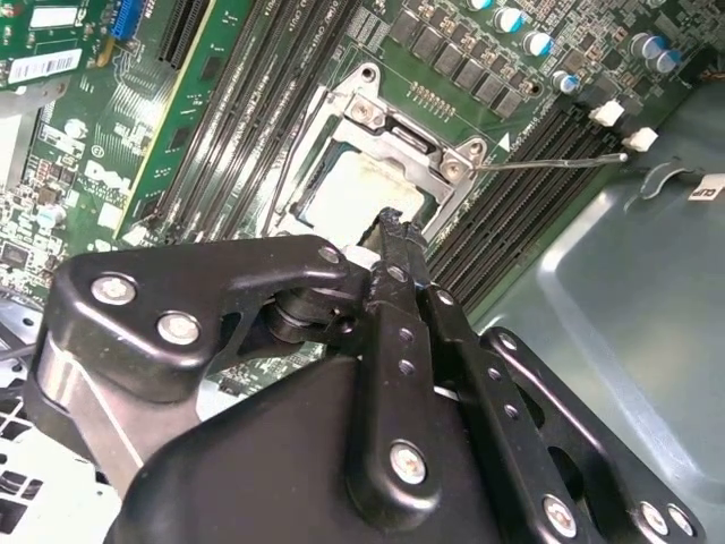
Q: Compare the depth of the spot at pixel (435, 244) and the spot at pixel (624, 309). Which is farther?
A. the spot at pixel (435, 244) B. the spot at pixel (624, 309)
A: A
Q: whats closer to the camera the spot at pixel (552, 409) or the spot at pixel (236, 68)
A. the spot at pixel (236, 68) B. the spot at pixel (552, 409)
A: B
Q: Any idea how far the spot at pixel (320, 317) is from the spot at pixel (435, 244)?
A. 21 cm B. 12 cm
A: B
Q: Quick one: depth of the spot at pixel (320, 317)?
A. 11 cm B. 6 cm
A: A
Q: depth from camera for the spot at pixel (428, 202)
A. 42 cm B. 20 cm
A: B
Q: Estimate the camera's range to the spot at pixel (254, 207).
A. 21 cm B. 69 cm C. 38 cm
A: A
